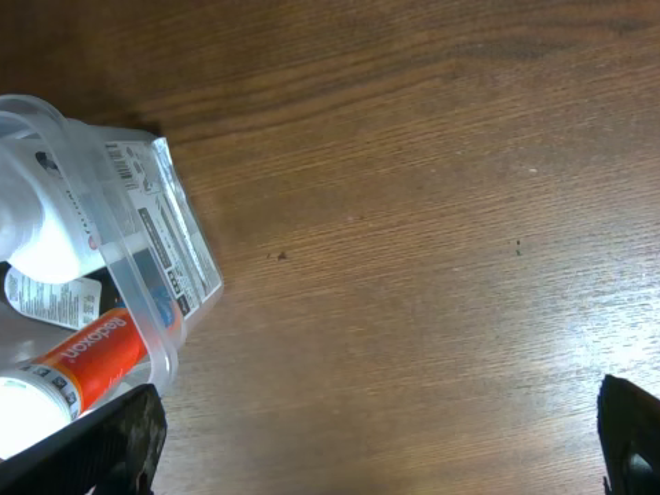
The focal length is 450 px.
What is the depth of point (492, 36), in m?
0.237
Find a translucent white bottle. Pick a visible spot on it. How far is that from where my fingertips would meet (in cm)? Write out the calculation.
Where the fingertips would meet: at (362, 409), depth ≈ 9.5 cm
Translucent white bottle: at (4, 213), depth ≈ 15.8 cm
Forward = object depth − fingertip depth = 15.8 − 9.5 = 6.3 cm
Right of the fingertips ≈ -12.8 cm
Down from the fingertips ≈ -4.6 cm
Total distance = √(forward² + right² + down²) = √(6.3² + (-12.8)² + (-4.6)²) = 15.0 cm
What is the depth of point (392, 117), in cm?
25.1
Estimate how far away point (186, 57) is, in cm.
25.1
